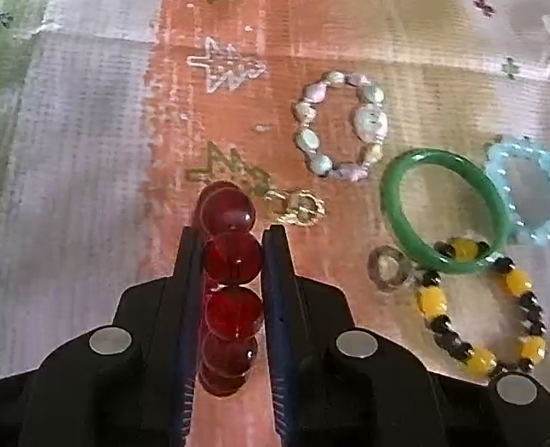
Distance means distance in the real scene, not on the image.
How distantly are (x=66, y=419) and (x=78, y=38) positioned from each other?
24.3 centimetres

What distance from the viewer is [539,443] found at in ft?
0.204

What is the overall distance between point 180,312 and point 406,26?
0.932 feet

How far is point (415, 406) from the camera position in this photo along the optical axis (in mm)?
71

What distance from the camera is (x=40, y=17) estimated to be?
25.5 cm

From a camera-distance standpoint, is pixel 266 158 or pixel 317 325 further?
pixel 266 158

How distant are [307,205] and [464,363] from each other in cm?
11.2

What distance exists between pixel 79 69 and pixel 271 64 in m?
0.106

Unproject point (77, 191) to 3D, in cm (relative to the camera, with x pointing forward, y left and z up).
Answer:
(22.7, 8.9, 1.3)

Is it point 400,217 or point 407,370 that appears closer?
point 407,370

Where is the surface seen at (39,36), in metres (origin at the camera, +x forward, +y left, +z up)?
(0.250, 0.128, 0.098)

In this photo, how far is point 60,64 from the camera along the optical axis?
0.248 meters

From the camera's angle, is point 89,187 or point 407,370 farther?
point 89,187

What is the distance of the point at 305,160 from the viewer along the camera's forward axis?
0.264 metres

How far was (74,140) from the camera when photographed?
235 mm

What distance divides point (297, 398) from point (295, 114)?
21.3 cm

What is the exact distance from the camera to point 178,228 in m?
0.233

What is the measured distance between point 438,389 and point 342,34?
0.868ft

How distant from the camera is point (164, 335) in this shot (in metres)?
0.087

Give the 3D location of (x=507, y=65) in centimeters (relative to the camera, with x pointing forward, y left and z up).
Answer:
(32.4, -16.2, 10.1)

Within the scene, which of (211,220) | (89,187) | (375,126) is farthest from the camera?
(375,126)

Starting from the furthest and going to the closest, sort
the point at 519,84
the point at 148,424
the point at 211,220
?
the point at 519,84
the point at 211,220
the point at 148,424

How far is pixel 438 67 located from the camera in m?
0.309
